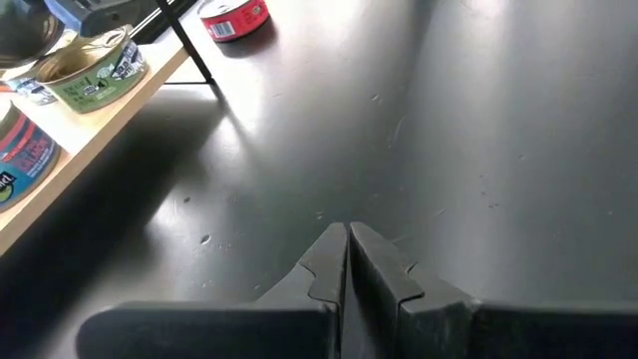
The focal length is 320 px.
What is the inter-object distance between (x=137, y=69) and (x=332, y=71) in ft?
0.58

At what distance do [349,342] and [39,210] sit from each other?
0.24 meters

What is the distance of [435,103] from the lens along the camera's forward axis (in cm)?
23.3

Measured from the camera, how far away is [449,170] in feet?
0.64

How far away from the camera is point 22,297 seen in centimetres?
23.3

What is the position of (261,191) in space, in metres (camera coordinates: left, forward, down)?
(0.042, 0.230, 0.007)

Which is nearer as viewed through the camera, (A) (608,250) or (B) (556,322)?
(B) (556,322)

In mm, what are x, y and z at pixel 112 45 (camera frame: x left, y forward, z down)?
(180, 275, -118)

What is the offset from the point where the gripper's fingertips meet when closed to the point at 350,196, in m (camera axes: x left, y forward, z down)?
(-0.008, 0.095, -0.010)

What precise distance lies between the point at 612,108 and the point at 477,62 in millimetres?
92

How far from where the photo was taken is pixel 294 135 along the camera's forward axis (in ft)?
0.84

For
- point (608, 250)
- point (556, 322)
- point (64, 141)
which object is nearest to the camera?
point (556, 322)

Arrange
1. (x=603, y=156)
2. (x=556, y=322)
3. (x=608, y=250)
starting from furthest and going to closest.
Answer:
(x=603, y=156) > (x=608, y=250) > (x=556, y=322)

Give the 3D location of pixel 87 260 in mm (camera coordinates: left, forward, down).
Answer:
(174, 237, 58)

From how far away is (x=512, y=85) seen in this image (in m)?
0.22

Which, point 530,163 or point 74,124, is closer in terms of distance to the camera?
point 530,163

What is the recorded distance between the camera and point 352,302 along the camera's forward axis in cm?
16.5

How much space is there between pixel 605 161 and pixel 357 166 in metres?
0.14

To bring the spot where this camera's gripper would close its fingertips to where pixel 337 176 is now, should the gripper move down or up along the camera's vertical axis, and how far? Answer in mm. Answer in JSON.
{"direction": "up", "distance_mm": 24}

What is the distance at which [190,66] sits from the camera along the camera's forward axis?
386 mm

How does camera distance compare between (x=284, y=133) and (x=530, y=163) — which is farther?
(x=284, y=133)

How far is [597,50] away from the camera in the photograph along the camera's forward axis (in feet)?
0.72

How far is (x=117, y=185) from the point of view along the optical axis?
28.4 centimetres

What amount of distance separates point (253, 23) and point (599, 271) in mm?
401

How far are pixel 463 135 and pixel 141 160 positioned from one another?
27.4cm

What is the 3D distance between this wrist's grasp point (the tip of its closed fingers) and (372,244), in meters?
0.03

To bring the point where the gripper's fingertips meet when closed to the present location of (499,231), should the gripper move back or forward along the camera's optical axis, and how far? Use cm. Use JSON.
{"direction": "forward", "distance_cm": 5.5}
